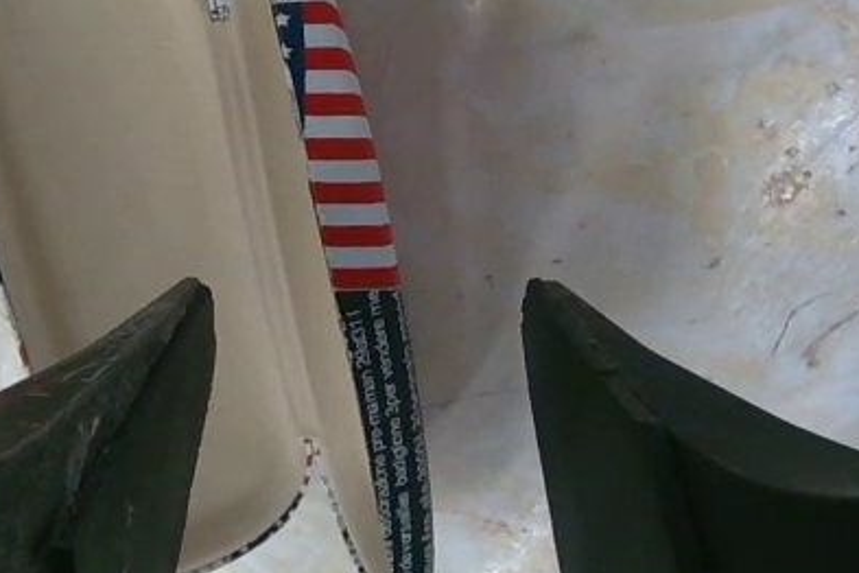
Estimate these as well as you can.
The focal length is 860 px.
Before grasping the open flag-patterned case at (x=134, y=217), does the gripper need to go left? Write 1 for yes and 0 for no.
1

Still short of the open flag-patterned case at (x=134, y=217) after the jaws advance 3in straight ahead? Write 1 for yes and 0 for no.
0

